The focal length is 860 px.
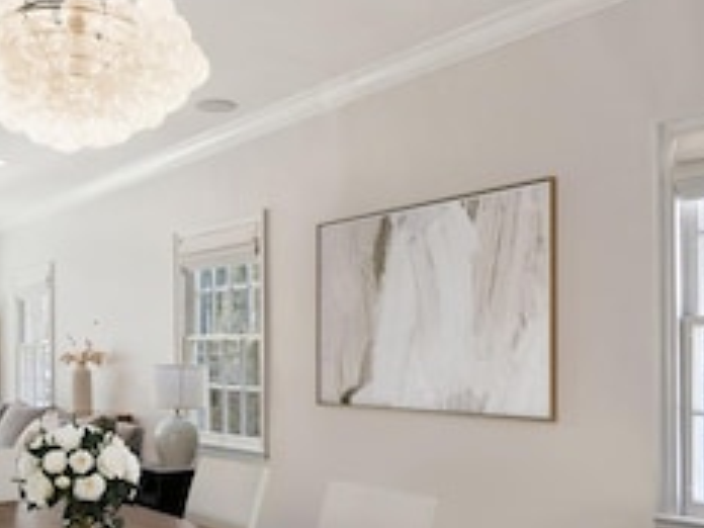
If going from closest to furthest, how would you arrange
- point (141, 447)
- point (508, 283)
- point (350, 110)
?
point (508, 283) → point (350, 110) → point (141, 447)

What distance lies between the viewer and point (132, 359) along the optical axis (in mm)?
6093

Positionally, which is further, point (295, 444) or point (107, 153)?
point (107, 153)

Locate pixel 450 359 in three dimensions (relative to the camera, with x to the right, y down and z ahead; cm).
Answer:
(42, 43, 377)

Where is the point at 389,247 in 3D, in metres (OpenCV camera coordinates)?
(0.16, -0.06, 4.11)

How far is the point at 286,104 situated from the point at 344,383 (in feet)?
5.10

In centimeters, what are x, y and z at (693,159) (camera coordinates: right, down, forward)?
(114, -33, 308)

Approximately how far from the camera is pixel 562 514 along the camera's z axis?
3.32m

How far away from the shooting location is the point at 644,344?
313 cm

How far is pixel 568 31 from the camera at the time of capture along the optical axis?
3.51 metres

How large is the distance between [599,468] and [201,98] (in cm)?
280

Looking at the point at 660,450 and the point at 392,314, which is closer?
the point at 660,450

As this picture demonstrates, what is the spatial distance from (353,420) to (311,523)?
680 millimetres

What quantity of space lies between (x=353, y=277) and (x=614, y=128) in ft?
4.79

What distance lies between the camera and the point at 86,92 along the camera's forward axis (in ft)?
7.64

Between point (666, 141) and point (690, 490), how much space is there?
1227mm

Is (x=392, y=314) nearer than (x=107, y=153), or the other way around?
(x=392, y=314)

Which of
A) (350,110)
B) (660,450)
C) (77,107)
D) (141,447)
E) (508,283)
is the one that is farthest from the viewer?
(141,447)

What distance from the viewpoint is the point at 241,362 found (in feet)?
16.8

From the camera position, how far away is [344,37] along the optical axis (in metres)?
3.90

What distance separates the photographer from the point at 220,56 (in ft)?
13.4

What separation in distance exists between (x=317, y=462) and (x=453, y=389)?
1.07 metres

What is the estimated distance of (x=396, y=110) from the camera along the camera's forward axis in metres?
4.20
